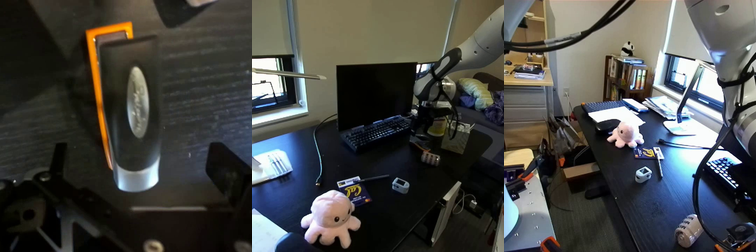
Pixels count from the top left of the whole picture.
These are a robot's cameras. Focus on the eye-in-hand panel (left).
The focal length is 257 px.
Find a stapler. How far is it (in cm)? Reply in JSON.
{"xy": [130, 105], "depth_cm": 16.1}
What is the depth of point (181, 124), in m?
0.236
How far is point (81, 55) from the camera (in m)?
0.206
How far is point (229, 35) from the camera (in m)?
0.211
